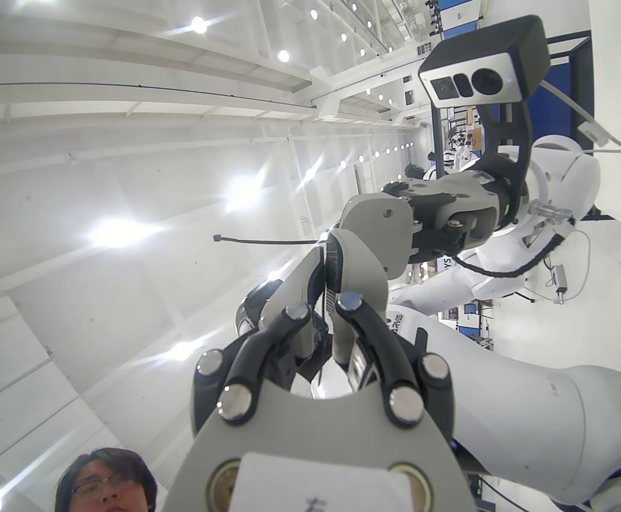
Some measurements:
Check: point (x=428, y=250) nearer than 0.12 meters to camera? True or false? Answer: False
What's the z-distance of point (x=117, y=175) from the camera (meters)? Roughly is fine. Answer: Roughly 2.89 meters
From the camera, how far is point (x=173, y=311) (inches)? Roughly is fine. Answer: Roughly 144 inches
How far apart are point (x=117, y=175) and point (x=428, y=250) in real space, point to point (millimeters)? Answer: Roughly 4013 millimeters
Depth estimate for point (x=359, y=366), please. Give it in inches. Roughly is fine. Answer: Roughly 3 inches
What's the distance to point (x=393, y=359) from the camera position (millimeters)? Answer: Roughly 71 millimeters
